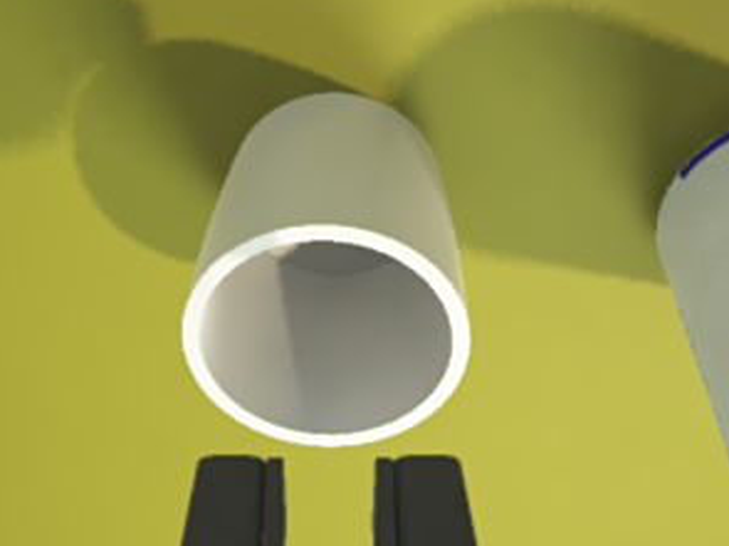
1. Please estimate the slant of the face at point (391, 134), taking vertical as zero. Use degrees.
6°.
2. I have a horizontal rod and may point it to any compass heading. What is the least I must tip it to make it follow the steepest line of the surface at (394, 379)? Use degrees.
89°.
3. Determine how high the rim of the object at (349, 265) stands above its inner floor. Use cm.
5.1 centimeters.
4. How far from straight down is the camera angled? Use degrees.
36°.
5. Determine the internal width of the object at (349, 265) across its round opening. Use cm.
4.8 centimeters.
